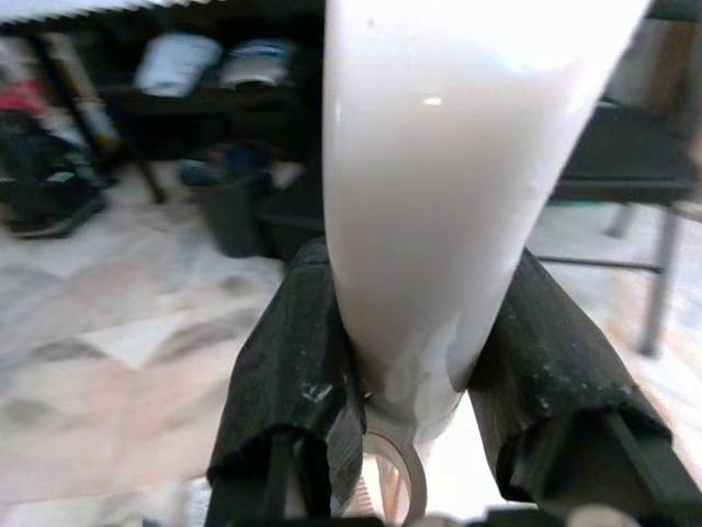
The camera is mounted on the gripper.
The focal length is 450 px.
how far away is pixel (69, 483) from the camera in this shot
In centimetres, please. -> 85.5
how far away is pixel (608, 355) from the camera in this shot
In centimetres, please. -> 6.5
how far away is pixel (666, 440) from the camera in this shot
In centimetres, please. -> 6.7
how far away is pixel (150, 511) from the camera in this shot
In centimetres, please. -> 80.4
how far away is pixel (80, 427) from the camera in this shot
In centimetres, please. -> 93.5
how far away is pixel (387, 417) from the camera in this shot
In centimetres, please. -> 7.8
